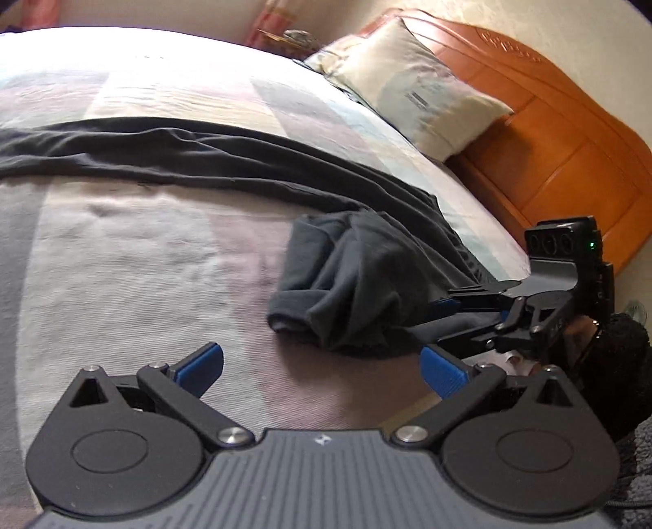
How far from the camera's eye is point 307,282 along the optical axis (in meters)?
0.248

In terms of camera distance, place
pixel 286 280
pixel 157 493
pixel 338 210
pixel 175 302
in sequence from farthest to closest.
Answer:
1. pixel 338 210
2. pixel 286 280
3. pixel 175 302
4. pixel 157 493

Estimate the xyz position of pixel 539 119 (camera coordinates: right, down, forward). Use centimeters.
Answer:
(76.5, -54.7, 76.1)

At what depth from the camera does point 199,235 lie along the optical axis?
25.8 cm

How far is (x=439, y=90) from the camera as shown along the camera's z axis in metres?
0.831

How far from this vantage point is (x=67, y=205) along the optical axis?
0.643 ft

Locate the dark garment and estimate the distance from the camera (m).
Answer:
(358, 285), 0.216 m

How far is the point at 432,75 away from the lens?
2.768 ft

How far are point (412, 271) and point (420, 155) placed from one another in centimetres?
78.8

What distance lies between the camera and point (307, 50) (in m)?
1.521

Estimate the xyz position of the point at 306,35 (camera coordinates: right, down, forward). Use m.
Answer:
(-0.101, -1.515, 1.480)

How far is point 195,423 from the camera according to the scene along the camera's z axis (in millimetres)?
62

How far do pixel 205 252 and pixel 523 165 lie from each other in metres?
1.020

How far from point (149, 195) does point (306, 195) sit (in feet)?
0.596

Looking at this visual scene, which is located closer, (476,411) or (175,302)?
(476,411)

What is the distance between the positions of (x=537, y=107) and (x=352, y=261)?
1.098m

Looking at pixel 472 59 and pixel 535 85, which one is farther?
pixel 472 59

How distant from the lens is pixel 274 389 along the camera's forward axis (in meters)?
0.200
